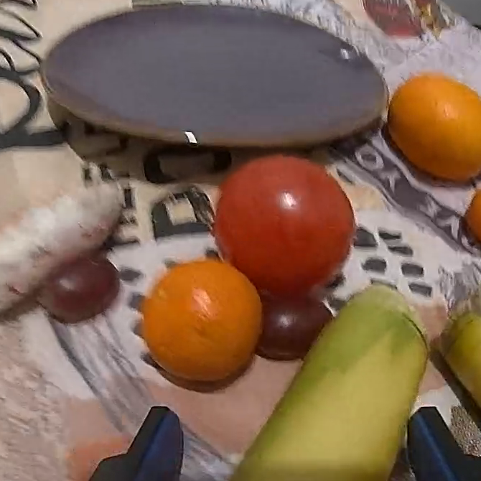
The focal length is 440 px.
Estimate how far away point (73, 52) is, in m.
0.203
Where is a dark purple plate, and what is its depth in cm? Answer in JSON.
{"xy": [180, 74], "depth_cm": 22.0}
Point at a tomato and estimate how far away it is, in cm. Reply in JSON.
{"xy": [284, 220], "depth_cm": 13.4}
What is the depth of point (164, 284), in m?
0.125
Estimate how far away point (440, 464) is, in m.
0.088
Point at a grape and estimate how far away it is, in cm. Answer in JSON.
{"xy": [85, 284], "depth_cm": 14.1}
